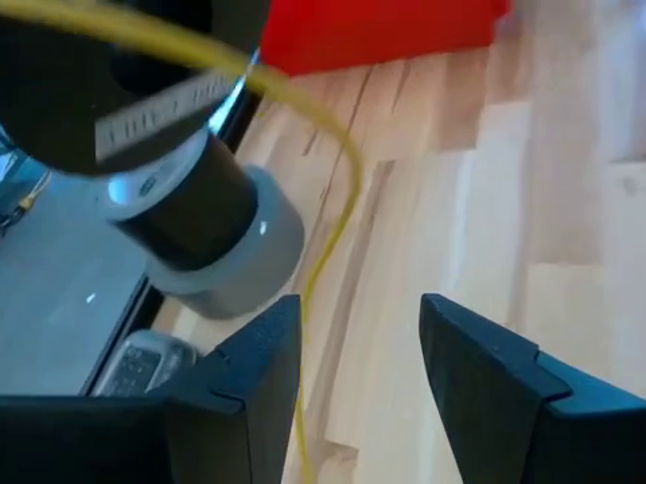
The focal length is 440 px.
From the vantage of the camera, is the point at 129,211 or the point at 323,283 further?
the point at 323,283

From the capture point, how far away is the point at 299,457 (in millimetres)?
282

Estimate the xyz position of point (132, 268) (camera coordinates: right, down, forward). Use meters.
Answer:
(-0.815, 0.112, 1.841)

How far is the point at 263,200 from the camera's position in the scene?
36.3 centimetres

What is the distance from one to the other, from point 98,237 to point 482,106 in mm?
2103

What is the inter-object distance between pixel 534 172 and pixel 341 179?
16.6cm

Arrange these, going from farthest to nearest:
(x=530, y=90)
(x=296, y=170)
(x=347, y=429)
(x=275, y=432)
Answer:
1. (x=296, y=170)
2. (x=530, y=90)
3. (x=347, y=429)
4. (x=275, y=432)

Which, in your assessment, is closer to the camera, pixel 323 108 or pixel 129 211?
pixel 129 211

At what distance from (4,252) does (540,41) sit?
286.3 cm

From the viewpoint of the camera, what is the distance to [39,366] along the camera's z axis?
1711 mm

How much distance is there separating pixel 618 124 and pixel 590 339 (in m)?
0.178

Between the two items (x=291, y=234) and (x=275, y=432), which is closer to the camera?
(x=275, y=432)

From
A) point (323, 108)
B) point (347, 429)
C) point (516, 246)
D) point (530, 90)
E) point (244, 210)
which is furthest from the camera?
point (323, 108)

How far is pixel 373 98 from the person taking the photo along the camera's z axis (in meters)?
0.470

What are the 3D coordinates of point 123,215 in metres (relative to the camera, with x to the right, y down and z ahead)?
(-0.140, -0.018, 0.301)

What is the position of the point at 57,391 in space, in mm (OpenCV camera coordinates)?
(-993, 560, 1588)

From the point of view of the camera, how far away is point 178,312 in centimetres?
40.3

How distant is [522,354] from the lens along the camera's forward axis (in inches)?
2.84

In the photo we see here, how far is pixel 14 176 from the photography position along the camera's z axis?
107.36 inches

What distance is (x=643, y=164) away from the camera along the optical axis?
0.993 feet

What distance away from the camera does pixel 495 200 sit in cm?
33.5

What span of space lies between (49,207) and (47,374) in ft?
4.103

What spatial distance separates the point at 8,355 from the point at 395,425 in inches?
84.21
